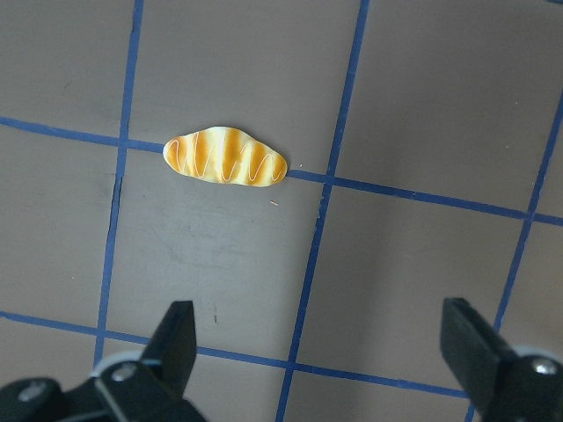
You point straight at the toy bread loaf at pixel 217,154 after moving nine centimetres to the left and four centimetres up.
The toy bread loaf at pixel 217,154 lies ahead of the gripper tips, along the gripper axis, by twenty-nine centimetres.
